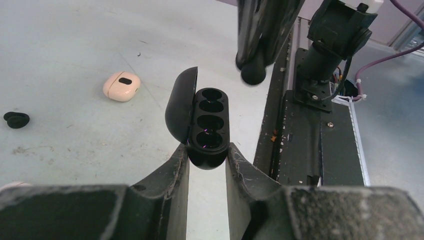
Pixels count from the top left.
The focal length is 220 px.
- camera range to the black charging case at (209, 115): 0.131 metres.
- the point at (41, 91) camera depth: 0.308 metres.
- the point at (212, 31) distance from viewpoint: 0.510 metres.
